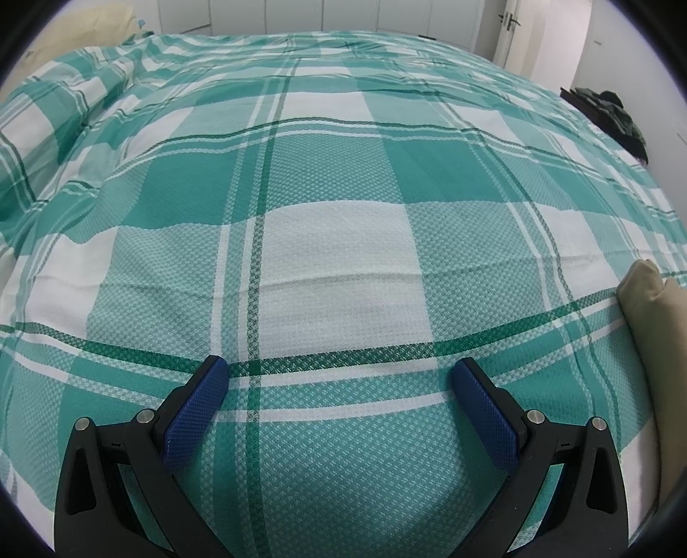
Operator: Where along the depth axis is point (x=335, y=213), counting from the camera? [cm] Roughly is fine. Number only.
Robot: 13
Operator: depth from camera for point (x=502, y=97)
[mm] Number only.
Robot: 297
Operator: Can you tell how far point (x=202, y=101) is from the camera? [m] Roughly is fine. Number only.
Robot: 0.22
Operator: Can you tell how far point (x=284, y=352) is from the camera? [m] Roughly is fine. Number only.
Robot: 0.09
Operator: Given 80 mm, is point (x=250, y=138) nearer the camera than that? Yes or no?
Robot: no
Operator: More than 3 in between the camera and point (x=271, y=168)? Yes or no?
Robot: yes
